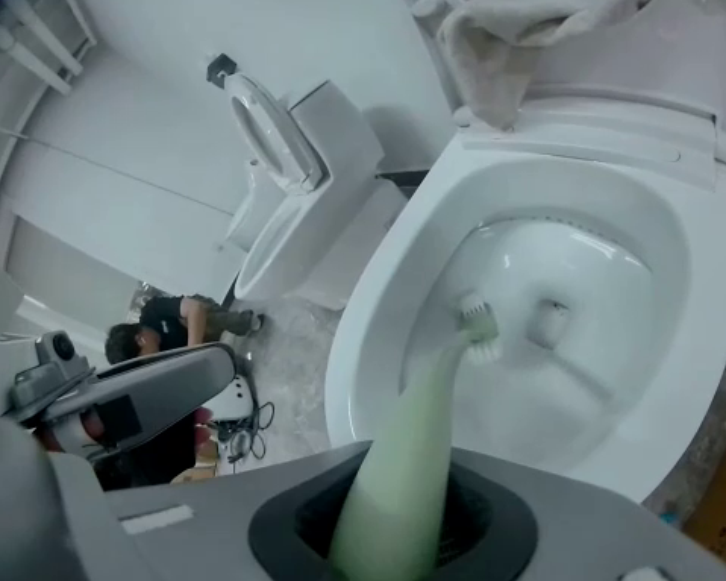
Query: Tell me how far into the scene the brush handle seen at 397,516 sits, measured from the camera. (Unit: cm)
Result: ~5 centimeters
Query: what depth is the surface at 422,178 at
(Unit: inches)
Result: ~39 inches
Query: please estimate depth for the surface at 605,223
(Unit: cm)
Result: ~19 centimeters
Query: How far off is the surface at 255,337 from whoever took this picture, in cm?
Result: ~150 centimeters
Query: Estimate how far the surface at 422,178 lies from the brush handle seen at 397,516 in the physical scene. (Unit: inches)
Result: ~45 inches
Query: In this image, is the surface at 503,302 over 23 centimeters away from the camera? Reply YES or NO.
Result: YES
